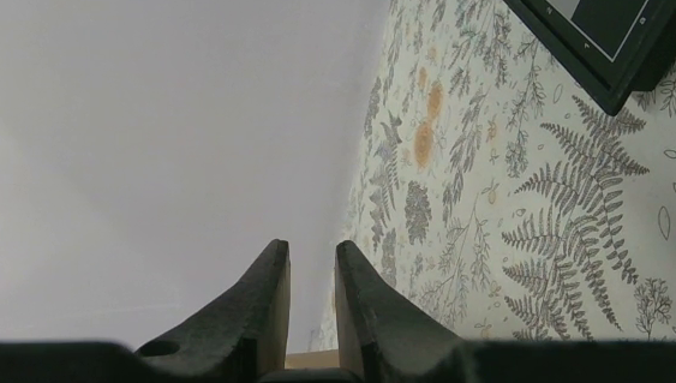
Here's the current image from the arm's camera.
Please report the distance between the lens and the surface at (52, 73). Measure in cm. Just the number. 57.5
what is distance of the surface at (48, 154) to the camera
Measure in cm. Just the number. 63.2
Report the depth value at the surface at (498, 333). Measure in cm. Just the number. 31.6
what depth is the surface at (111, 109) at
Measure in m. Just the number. 0.611
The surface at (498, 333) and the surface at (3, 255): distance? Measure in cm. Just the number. 69.7
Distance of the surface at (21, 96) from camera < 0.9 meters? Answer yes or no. Yes
